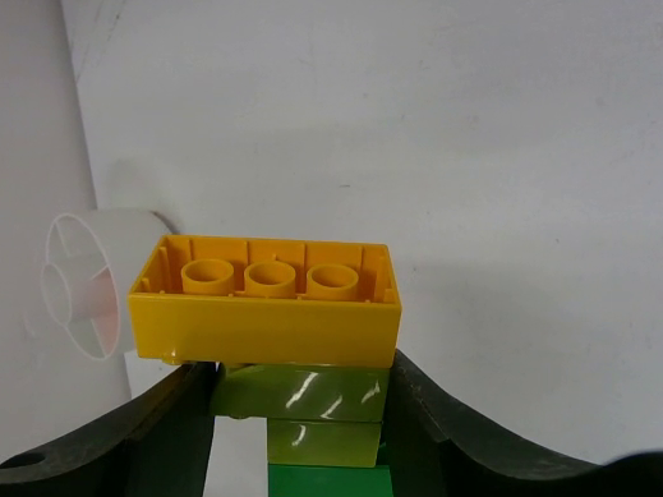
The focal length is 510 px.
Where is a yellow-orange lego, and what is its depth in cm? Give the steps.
Pixel: (231, 300)
Opposite edges: (129, 297), (400, 304)
Size in pixels = sqrt((400 - 129)^2 + (304 - 297)^2) = 271 px
Actual size ≈ 6.2 cm
Depth = focal length * actual size / size in pixels = 510 * 6.2 / 271 = 11.7 cm
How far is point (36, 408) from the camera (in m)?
0.612
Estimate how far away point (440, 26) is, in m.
0.302
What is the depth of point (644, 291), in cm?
26.4
